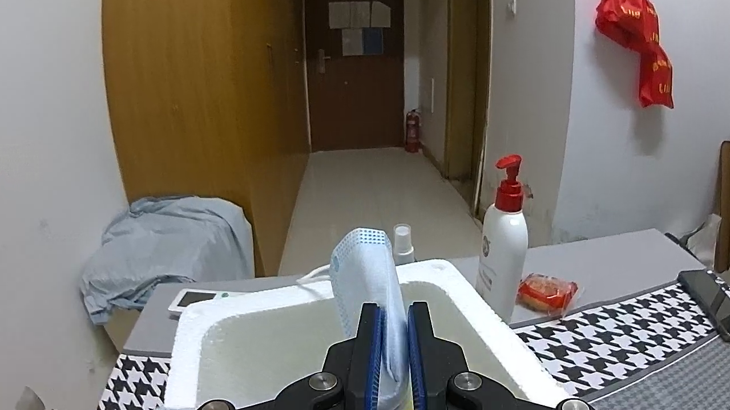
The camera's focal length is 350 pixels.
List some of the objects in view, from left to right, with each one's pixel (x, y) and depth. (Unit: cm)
- white foam box: [242, 350]; 18.5 cm
- red fire extinguisher: [412, 119]; 366.4 cm
- white pump bottle: [505, 240]; 32.6 cm
- red plastic bag: [656, 83]; 111.5 cm

